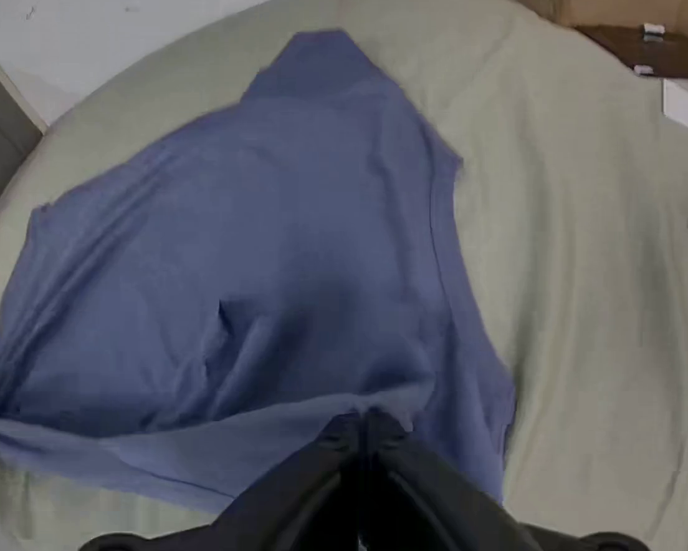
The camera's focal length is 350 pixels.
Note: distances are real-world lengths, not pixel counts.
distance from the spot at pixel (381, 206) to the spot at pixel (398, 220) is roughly 2 cm
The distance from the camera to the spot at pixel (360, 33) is 47 cm.
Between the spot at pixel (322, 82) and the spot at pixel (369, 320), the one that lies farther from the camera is the spot at pixel (322, 82).
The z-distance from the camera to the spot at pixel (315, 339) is 23 cm.
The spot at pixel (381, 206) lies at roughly 27 cm from the camera.
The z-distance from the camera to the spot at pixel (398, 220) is 26 cm.
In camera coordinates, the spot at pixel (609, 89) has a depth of 28 cm.
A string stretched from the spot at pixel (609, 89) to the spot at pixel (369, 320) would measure 37 cm.
